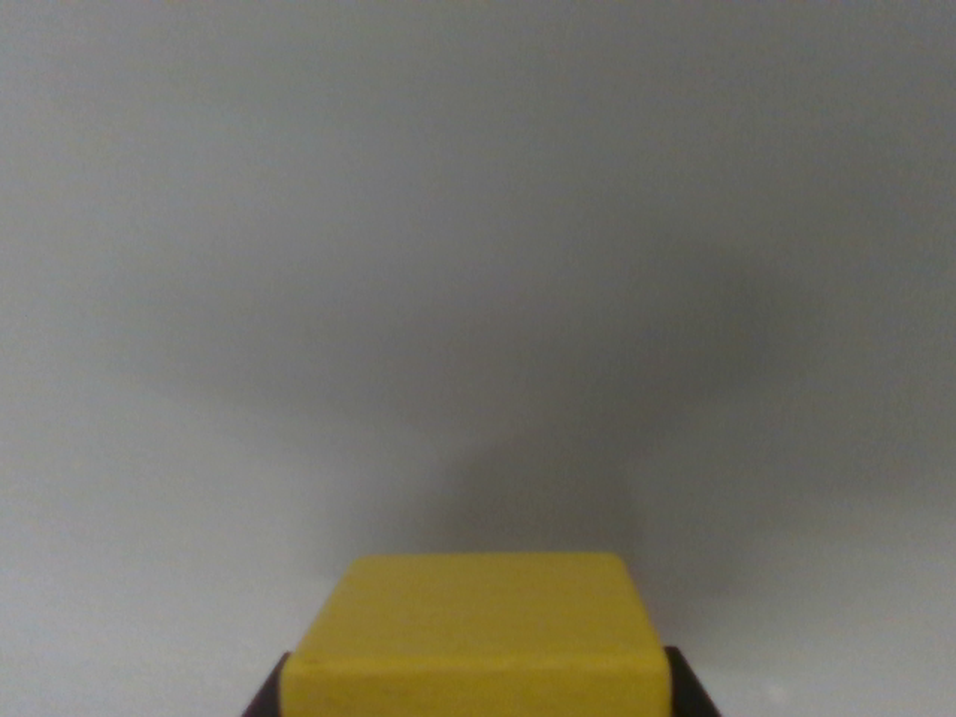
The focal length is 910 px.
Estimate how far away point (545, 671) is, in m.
0.10
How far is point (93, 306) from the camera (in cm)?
16.3
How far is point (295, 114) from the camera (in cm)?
15.7
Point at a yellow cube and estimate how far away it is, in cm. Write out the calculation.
Position in the image: (496, 634)
Edge pixels: (306, 634), (655, 634)
Span in the image = 655 - 306 = 349 px
Physical span ≈ 4.1 cm
Distance from the camera = focal length · physical span / span in the image = 910 · 4.1 / 349 = 10.7 cm
